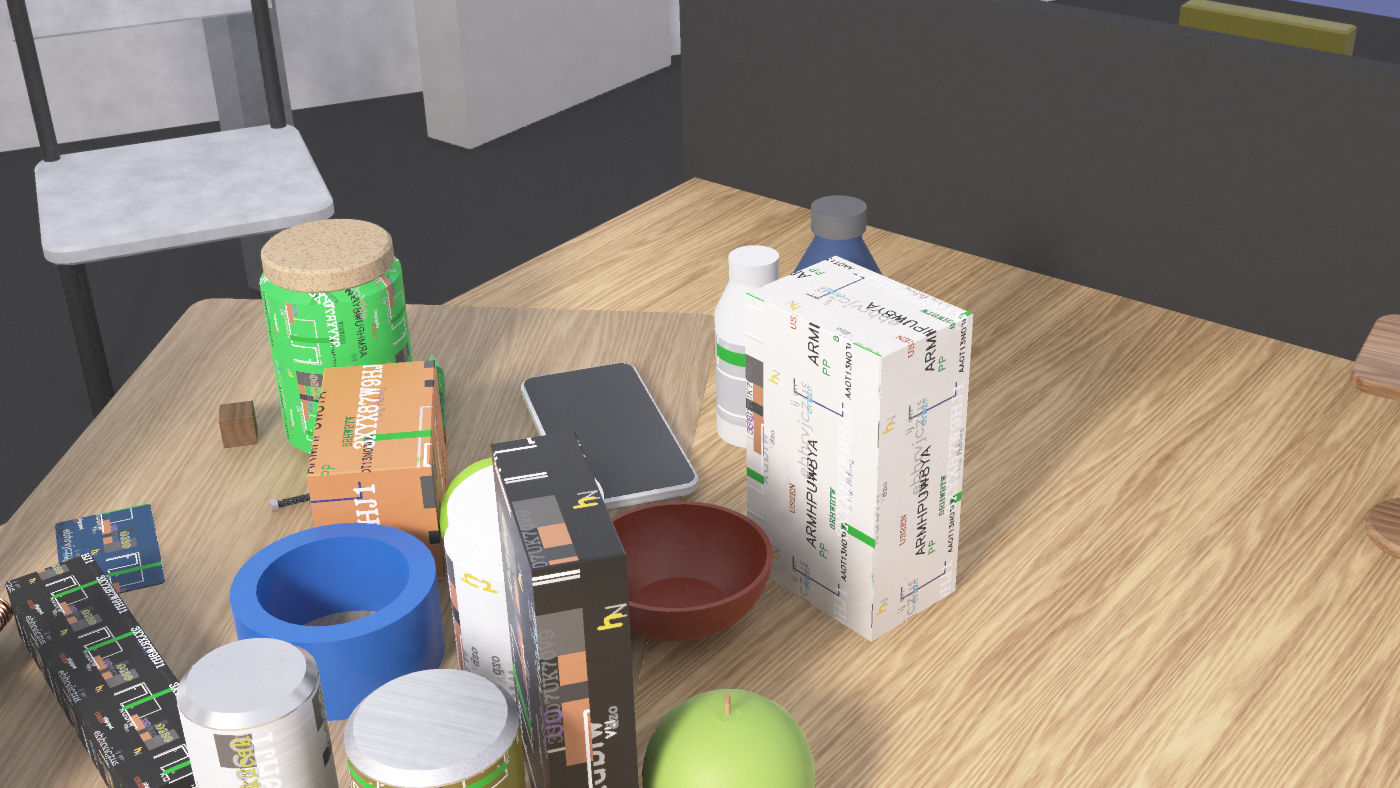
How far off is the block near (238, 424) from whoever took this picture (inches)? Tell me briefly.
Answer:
About 40.6 in.
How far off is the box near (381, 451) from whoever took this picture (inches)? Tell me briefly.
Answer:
About 34.8 in.
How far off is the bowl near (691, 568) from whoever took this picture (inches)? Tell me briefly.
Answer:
About 35.5 in.
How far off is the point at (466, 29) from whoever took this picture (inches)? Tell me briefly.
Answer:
About 154.9 in.
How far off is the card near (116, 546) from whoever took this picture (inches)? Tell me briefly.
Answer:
About 37.2 in.
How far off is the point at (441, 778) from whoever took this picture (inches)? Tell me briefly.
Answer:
About 23.6 in.
